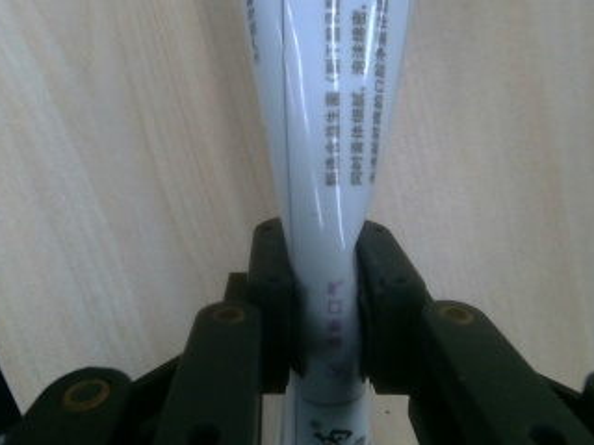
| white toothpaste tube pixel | column 333, row 139 |
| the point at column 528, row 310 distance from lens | 5.5 inches |
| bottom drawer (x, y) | bottom drawer not found |
